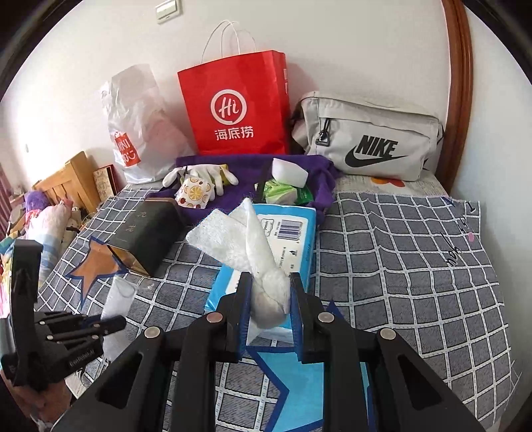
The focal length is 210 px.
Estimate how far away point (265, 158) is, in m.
0.444
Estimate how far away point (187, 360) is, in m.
0.051
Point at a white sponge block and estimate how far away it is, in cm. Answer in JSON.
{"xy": [289, 173], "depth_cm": 32.7}
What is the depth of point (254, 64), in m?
0.316
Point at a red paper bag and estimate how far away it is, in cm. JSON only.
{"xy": [237, 104], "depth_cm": 38.0}
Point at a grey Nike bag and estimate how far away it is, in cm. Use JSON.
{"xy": [368, 137], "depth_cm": 35.6}
